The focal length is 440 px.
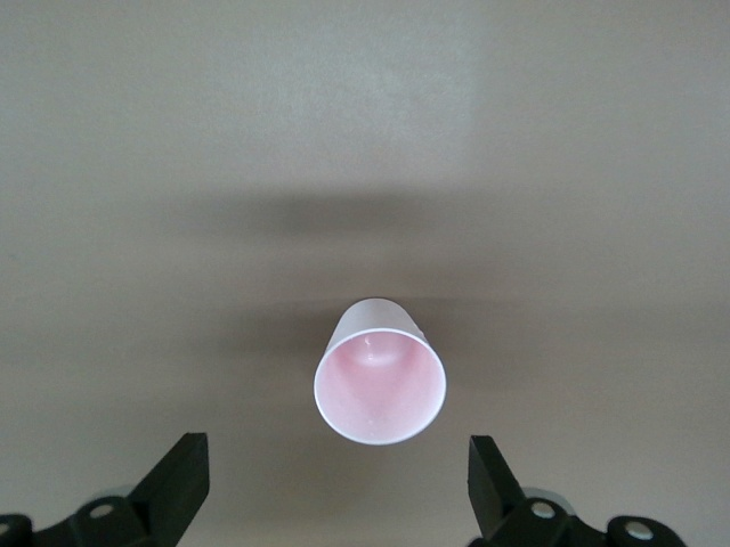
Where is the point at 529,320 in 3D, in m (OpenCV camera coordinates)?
(0.120, 0.032, 0.329)

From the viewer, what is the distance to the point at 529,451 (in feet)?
1.192

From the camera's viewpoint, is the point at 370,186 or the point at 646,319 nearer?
the point at 370,186

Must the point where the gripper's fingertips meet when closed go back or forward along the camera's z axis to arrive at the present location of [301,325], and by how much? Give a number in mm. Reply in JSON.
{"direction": "forward", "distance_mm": 160}

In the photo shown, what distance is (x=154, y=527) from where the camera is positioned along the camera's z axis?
0.113m

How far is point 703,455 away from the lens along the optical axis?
0.371m

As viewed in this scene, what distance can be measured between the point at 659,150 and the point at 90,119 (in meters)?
0.374

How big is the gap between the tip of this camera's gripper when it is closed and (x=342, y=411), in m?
0.115

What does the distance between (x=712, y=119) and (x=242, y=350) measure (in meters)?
0.361

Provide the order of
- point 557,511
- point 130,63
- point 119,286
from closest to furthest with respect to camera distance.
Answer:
point 557,511 → point 130,63 → point 119,286

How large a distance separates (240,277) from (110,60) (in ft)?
0.510

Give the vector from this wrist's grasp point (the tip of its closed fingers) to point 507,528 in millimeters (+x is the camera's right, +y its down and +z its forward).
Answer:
(41, -6, -66)

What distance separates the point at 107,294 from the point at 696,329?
43.9cm

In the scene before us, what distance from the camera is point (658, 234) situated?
31.3 centimetres

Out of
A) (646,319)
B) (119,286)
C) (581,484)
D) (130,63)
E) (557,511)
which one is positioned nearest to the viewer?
(557,511)

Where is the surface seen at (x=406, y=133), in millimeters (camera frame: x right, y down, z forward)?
(25, -94, 288)

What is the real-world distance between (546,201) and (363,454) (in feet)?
0.789

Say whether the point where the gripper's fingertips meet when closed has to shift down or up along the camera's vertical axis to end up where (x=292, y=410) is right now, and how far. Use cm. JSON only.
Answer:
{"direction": "down", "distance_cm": 4.1}

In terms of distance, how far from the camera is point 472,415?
1.154 feet

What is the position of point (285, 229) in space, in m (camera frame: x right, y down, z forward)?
(-0.057, -0.034, 0.303)

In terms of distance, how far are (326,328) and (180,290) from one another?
0.107m

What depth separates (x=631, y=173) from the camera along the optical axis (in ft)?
0.985

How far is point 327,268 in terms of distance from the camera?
0.312 metres

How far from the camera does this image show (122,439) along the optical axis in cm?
34.6

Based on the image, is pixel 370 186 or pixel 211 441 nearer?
pixel 370 186

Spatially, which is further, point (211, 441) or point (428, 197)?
point (211, 441)

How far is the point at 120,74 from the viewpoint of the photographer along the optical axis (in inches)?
10.67
